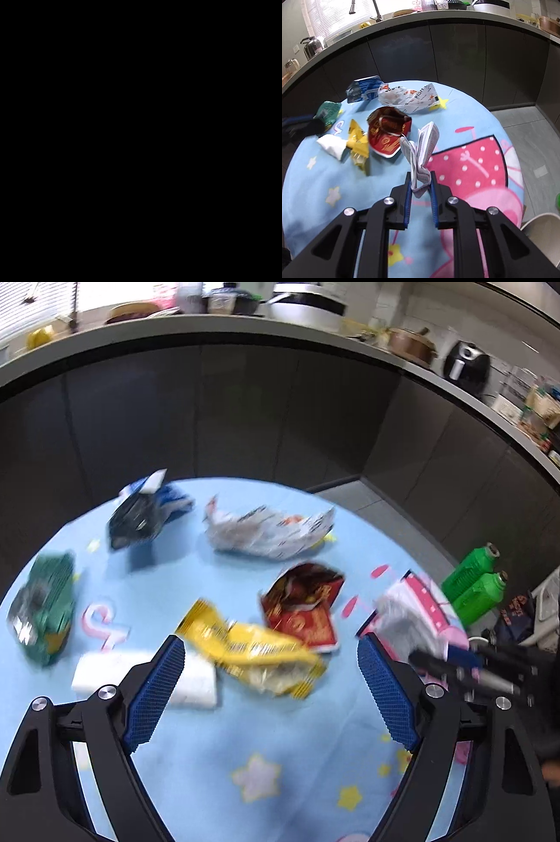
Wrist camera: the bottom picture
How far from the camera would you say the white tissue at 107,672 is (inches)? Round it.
6
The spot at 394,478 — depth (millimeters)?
1317
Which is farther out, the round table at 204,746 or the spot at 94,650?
spot at 94,650
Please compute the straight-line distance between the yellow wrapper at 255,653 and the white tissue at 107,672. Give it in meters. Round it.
0.12
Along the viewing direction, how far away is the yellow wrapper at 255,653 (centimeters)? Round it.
18
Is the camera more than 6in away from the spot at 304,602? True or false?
True.
